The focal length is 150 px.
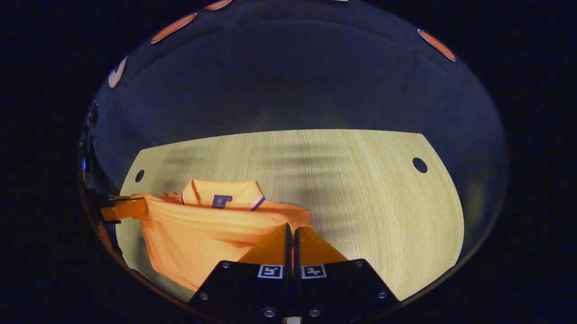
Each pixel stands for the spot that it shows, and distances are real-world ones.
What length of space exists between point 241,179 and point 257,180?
32 millimetres

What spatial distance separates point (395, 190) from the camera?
0.23m

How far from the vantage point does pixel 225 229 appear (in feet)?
0.61

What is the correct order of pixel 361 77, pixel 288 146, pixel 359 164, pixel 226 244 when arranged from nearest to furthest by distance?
pixel 226 244 < pixel 361 77 < pixel 359 164 < pixel 288 146

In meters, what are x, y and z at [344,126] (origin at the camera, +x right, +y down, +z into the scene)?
(0.142, -0.115, 0.343)

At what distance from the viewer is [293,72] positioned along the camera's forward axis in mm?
204

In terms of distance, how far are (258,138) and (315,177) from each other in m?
0.17

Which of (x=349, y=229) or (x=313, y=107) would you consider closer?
(x=349, y=229)

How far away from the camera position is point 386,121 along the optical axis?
1.017 feet

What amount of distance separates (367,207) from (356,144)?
175 millimetres

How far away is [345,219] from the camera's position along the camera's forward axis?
0.684 ft

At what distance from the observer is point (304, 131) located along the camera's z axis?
1.140 ft

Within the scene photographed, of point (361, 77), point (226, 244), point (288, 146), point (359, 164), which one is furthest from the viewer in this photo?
point (288, 146)

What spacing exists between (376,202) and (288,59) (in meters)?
0.33

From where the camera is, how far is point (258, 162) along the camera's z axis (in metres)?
0.29

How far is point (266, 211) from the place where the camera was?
218 millimetres

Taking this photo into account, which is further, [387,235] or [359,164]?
[359,164]

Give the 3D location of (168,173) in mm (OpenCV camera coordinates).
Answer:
(-312, 21, 275)

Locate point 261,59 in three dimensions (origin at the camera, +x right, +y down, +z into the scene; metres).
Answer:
(-0.046, -0.203, 0.174)

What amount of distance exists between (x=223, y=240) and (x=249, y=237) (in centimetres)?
4.9

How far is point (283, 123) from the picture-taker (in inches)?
12.99

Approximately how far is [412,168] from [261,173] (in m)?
0.36

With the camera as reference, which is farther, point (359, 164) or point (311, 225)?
point (359, 164)
